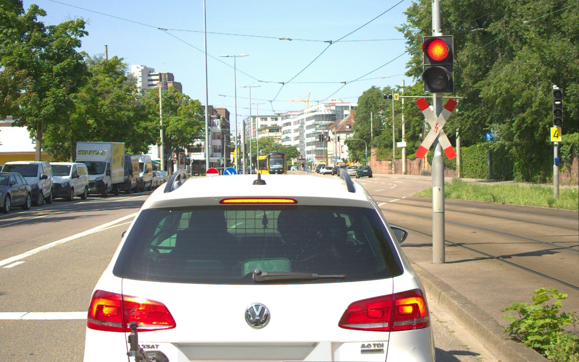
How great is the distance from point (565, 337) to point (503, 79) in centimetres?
4590

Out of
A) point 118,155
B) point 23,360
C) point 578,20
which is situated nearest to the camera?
point 23,360

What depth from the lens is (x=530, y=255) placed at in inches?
596

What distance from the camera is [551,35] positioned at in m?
56.6

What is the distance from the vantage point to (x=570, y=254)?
15046 millimetres

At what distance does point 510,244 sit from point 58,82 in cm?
4111

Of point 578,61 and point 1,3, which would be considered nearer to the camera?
point 1,3

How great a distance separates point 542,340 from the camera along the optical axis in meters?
7.66

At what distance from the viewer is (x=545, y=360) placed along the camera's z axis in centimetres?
724

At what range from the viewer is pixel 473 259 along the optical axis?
569 inches

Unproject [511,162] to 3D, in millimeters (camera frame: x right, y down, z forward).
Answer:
(14133, -909, 65207)

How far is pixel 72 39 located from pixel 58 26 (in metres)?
2.07

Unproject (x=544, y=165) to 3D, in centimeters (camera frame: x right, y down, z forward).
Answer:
(1419, -65, 5702)

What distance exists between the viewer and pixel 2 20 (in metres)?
32.9

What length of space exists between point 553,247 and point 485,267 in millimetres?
3237

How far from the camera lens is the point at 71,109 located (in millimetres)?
56468

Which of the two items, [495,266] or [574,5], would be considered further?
[574,5]

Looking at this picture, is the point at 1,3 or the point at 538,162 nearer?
the point at 1,3

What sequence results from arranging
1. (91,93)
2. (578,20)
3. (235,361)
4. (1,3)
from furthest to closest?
(91,93), (578,20), (1,3), (235,361)

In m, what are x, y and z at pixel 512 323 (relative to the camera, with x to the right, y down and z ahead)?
(1.69, 1.09, 7.76)

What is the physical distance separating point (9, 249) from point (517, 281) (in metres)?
10.5

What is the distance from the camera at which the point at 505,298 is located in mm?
10251

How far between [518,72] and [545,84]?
153 centimetres
